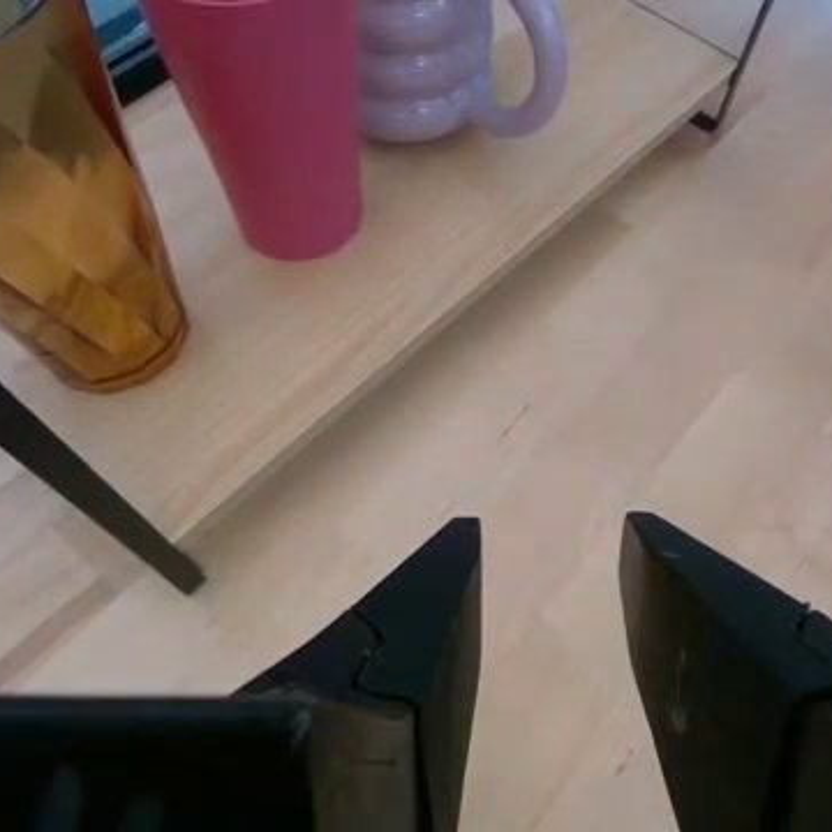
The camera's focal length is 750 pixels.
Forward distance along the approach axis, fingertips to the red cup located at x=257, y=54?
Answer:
Approx. 17.2 centimetres.
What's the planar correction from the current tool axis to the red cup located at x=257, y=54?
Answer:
Left: 7.9 centimetres; up: 8.6 centimetres.
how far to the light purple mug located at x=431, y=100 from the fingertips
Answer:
Approx. 29.4 centimetres.
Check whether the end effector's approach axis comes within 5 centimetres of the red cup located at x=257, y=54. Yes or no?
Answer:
No.
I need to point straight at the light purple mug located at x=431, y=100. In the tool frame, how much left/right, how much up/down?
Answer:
Left: 2.8 centimetres; up: 7.8 centimetres.
